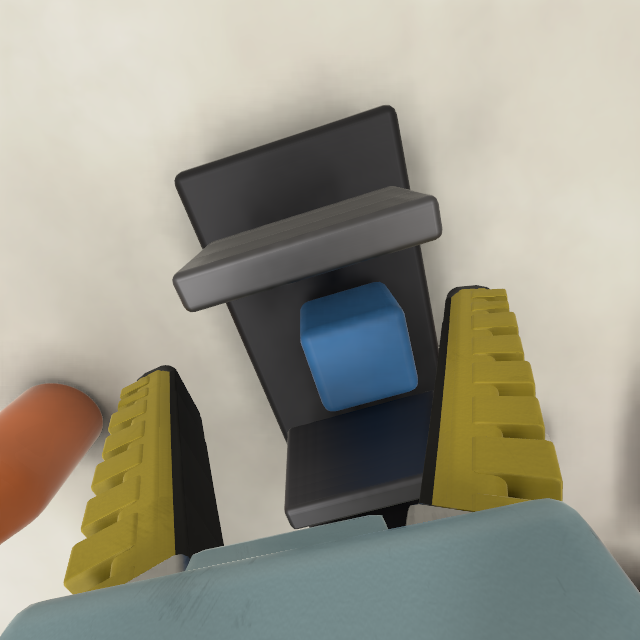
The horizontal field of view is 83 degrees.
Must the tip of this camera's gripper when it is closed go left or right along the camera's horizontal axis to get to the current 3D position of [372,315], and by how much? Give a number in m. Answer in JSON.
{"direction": "right", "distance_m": 0.027}

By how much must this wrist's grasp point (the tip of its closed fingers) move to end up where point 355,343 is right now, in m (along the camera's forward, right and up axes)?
(0.030, 0.019, 0.004)

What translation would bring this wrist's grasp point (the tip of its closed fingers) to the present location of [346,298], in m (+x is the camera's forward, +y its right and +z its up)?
(0.053, 0.016, 0.027)

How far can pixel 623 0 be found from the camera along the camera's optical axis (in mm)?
204

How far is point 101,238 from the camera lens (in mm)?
242

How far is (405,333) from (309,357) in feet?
0.156

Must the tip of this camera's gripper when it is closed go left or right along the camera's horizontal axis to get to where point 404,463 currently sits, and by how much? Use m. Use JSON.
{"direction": "right", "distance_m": 0.040}

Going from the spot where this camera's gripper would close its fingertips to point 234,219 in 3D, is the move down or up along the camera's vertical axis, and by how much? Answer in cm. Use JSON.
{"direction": "up", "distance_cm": 6.9}

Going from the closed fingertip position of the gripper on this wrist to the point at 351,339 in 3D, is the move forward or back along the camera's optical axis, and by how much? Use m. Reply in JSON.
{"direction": "forward", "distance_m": 0.029}

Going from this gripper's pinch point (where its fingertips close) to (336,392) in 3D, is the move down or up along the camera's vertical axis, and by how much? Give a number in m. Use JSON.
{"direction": "down", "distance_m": 0.021}

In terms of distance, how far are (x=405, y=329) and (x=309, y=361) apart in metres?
0.049

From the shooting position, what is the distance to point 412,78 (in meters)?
0.214

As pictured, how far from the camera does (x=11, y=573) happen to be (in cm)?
37.2

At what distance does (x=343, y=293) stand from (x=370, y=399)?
60 mm

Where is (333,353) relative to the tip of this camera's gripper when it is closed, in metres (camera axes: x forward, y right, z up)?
(0.032, 0.009, -0.001)

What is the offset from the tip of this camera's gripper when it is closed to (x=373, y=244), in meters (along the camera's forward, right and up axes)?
(-0.031, 0.018, 0.038)

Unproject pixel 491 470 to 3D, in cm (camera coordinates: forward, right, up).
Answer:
(6.1, 2.9, -2.6)

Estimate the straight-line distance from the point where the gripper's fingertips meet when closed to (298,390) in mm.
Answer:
102

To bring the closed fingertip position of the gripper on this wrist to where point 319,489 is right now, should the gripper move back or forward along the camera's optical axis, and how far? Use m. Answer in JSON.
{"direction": "forward", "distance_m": 0.019}

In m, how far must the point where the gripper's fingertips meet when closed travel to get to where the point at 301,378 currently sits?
0.096
